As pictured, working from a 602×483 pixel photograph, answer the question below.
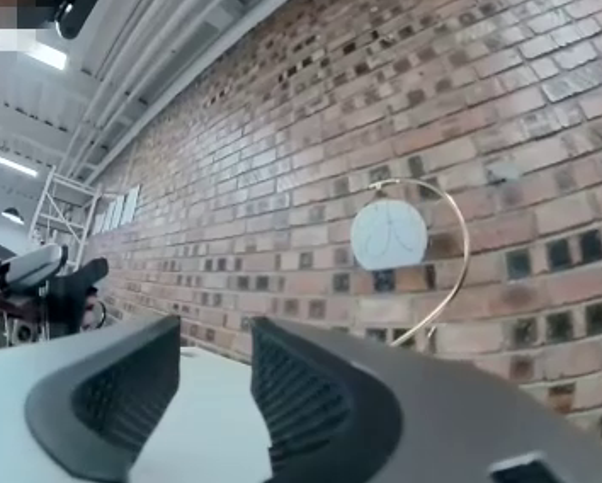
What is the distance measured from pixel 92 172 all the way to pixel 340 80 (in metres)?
3.994

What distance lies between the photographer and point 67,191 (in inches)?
86.04

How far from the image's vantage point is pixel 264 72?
0.982 meters

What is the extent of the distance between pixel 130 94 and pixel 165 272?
1773 mm

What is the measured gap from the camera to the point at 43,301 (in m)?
0.225

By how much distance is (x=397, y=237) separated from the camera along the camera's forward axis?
1.401 feet

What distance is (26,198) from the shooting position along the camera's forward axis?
280.6cm

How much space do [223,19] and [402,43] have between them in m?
1.364

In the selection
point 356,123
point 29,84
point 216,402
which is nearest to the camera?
point 216,402

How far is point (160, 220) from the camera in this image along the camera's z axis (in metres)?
1.205

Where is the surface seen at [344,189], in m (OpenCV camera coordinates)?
(0.115, -0.131, 0.677)

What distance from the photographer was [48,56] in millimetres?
914

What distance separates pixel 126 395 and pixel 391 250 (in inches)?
16.41

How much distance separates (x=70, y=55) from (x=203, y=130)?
2.017m

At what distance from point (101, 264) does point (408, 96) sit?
0.755 meters

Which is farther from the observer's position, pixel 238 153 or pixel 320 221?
pixel 238 153

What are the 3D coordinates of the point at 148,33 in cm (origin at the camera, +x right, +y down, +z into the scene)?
(-101.9, -151.3, 124.3)

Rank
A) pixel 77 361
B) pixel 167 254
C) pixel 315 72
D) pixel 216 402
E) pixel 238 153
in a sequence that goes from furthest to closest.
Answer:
pixel 167 254 → pixel 238 153 → pixel 315 72 → pixel 216 402 → pixel 77 361

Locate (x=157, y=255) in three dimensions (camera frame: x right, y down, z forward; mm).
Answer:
(-695, 94, 1141)

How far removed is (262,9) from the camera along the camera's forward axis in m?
1.100

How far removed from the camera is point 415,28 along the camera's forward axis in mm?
615

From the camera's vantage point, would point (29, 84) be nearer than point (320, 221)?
No

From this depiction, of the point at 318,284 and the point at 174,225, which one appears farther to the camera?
the point at 174,225
